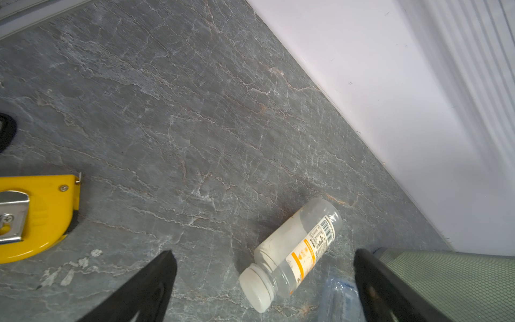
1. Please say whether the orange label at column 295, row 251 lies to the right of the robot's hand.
yep
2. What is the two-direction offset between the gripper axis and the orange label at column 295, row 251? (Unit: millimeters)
right by 41 / down by 88
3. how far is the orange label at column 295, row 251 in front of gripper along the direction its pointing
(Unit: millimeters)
75
